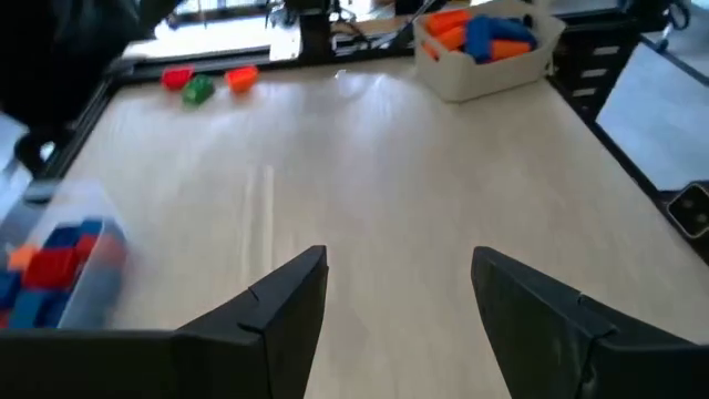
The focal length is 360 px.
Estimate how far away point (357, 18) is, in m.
0.714
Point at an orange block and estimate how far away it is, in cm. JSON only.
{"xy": [507, 49], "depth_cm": 52.3}
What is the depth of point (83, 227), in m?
0.373
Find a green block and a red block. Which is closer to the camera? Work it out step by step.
Green block: at (197, 90), depth ~ 57.9 cm
Red block: at (50, 273), depth ~ 32.8 cm
Compare the depths: 32.8 < 57.9
Closer: red block
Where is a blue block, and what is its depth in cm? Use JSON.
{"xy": [11, 277], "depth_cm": 32.1}
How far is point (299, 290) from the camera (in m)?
0.078
